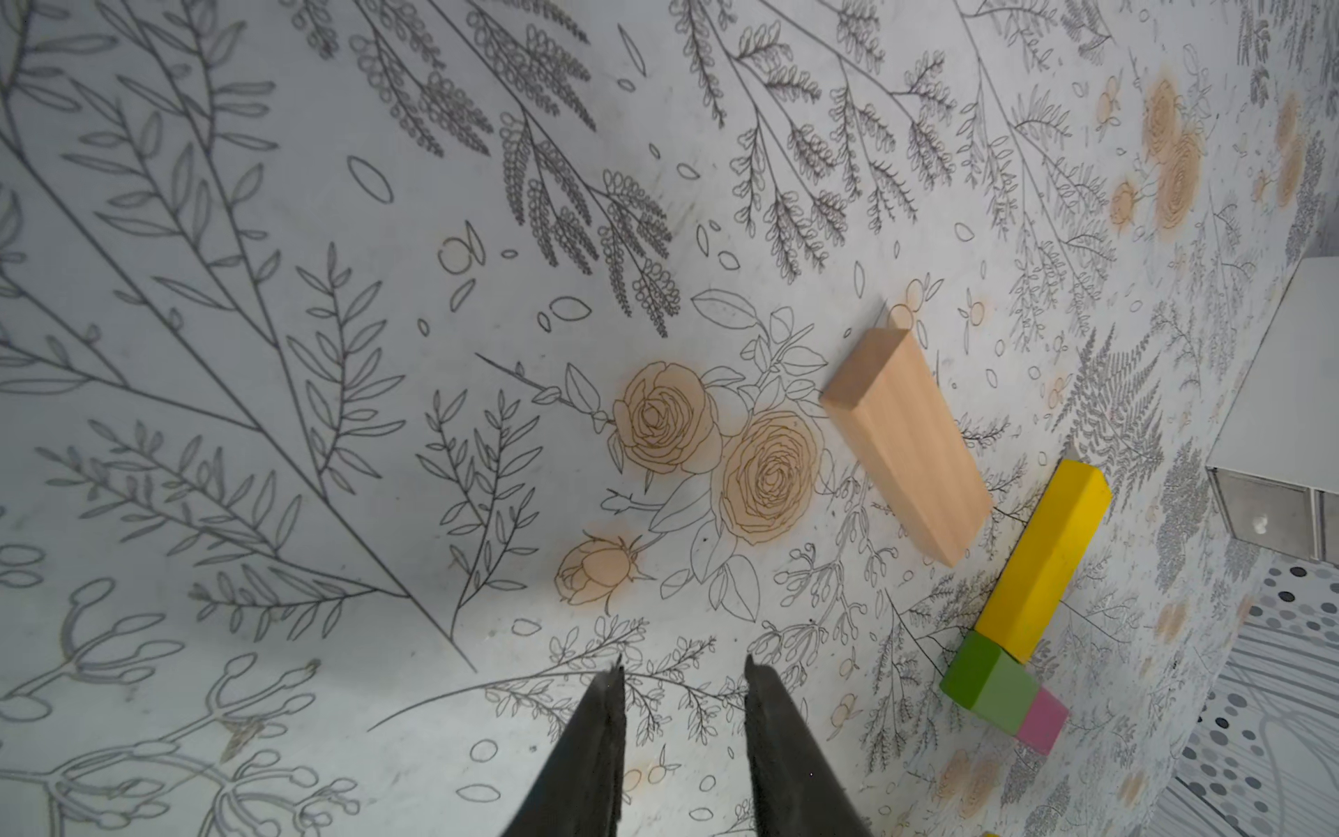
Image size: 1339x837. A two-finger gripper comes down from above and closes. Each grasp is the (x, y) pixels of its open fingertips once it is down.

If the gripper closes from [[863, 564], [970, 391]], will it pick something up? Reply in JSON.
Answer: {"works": true}

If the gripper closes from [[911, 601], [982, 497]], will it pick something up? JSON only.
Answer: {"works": false, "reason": "slips"}

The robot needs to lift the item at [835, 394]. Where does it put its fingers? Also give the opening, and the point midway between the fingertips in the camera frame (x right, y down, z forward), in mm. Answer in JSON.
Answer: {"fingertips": [[863, 518], [947, 395]], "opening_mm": 52, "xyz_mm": [81, 12, 164]}

